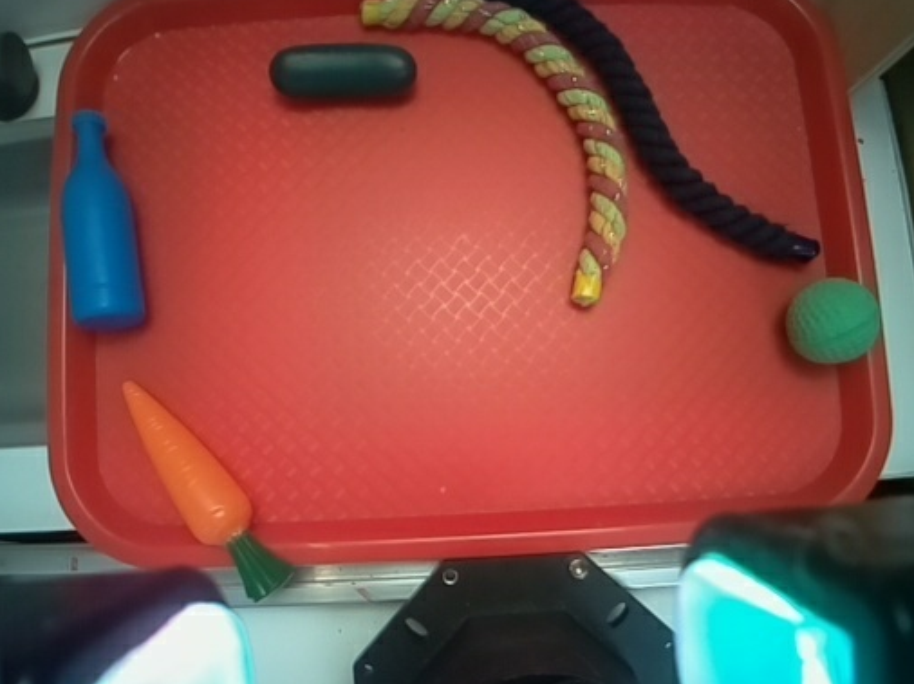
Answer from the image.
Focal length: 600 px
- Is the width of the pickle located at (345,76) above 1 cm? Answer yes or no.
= yes
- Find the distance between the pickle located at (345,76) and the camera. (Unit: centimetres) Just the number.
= 29.1
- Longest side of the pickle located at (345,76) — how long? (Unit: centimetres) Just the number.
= 7.4
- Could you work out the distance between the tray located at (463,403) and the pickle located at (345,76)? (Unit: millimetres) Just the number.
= 173
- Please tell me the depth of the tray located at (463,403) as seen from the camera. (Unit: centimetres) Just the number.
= 29.5
